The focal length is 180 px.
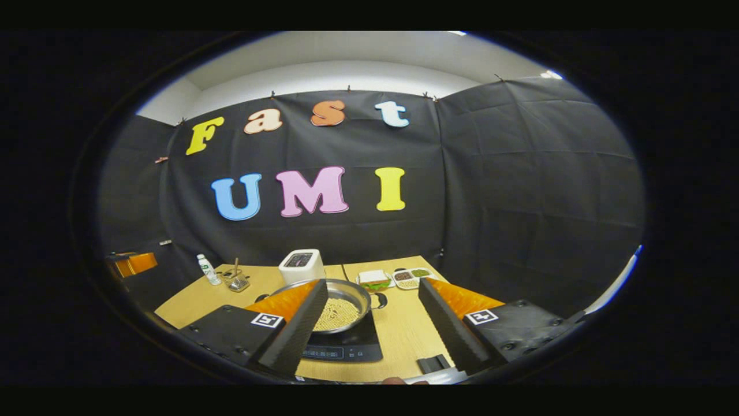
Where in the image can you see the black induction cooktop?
(346, 346)

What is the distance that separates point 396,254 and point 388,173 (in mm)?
529

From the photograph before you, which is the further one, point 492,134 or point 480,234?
point 480,234

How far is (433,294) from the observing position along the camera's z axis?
4.18 inches

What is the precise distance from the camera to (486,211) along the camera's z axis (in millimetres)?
752

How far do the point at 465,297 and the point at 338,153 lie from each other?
0.900 meters

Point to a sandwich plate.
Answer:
(375, 279)

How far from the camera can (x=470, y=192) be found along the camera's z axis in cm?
83.1

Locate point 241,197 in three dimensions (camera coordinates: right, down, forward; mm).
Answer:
(-710, -155, 751)

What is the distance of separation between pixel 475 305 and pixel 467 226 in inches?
36.96

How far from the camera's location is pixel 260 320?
0.060 meters

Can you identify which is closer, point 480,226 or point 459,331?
point 459,331

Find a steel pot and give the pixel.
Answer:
(341,305)

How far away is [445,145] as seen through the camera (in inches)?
35.46

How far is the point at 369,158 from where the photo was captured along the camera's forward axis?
872 millimetres

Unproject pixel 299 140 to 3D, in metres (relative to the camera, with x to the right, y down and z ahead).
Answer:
(-0.373, -0.490, 0.765)

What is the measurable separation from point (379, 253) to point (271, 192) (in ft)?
2.348

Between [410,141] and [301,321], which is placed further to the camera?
[410,141]

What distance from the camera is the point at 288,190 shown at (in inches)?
32.11

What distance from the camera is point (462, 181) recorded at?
0.866m
